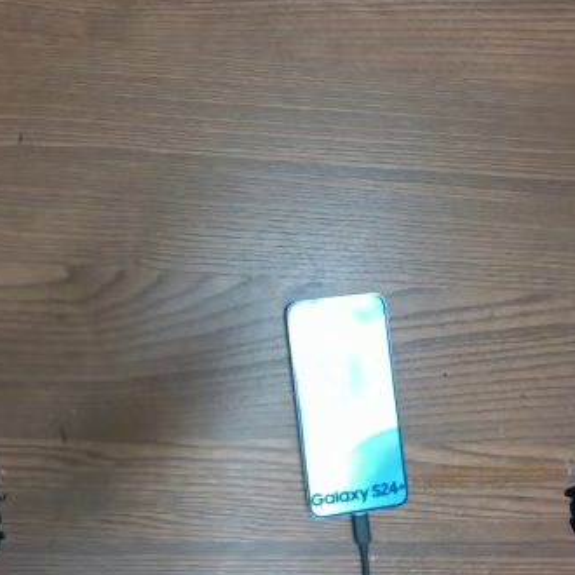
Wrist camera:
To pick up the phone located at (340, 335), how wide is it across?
0.074 m

